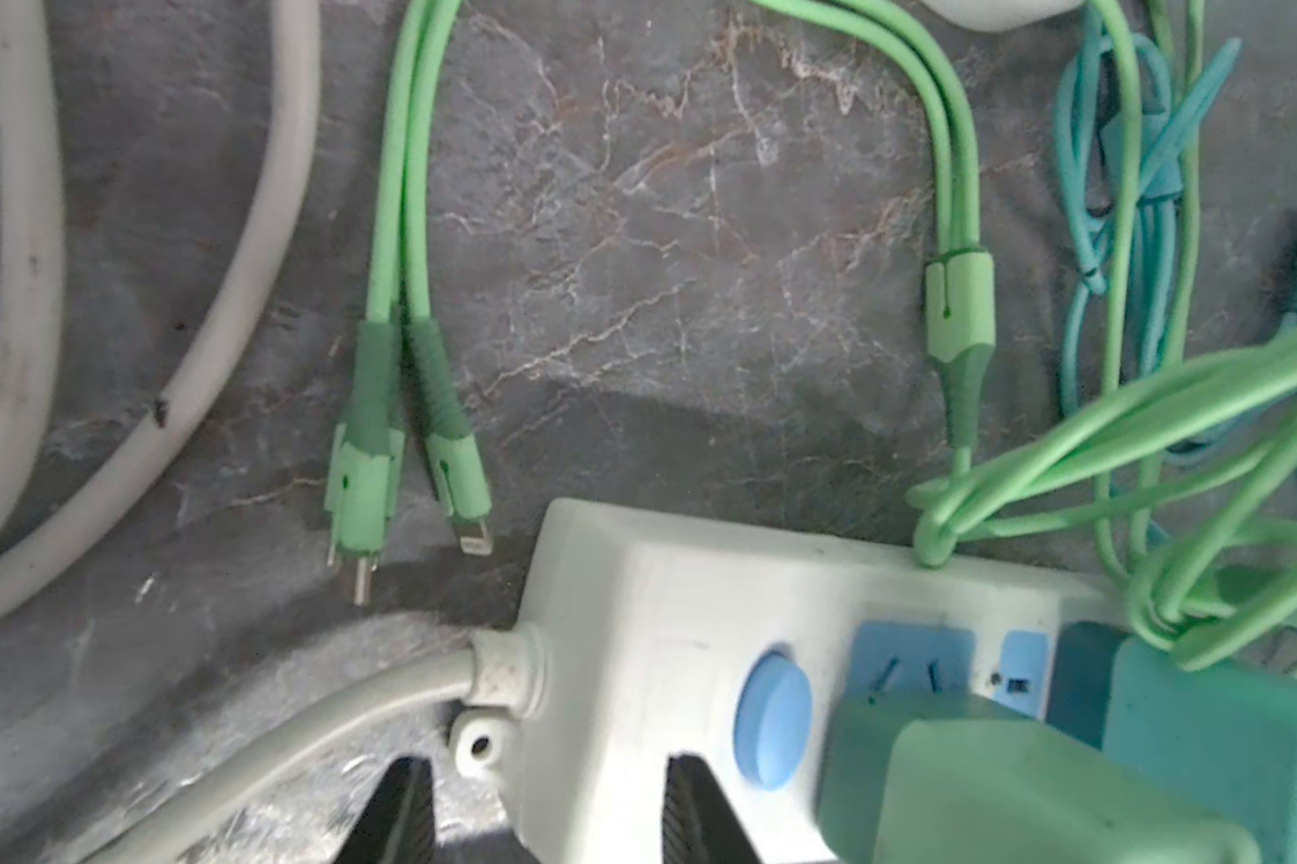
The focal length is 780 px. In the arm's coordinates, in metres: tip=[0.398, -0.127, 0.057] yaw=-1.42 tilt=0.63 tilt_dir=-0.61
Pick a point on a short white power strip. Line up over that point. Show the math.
Short white power strip: at (654, 606)
Going straight down, the gripper lands at: (440, 688)
Gap right in the image ≈ 0.027 m
Gap up in the image ≈ 0.015 m
Image right, in the arm's axes = (cos(yaw), sin(yaw)) = (cos(-1.42), sin(-1.42)) = (0.150, -0.989)
Image up, in the arm's axes = (-sin(yaw), cos(yaw)) = (0.989, 0.150)
Move = gap right × image right + gap up × image up = 0.027 × (0.150, -0.989) + 0.015 × (0.989, 0.150) = (0.019, -0.024) m
New position = tip + move = (0.398, -0.127) + (0.019, -0.024) = (0.417, -0.151) m
Distance to move = √(0.019² + (-0.024)²) = 0.031 m
Lined up before the move (within 0.02 m)? 0.031 ≥ 0.02, so no
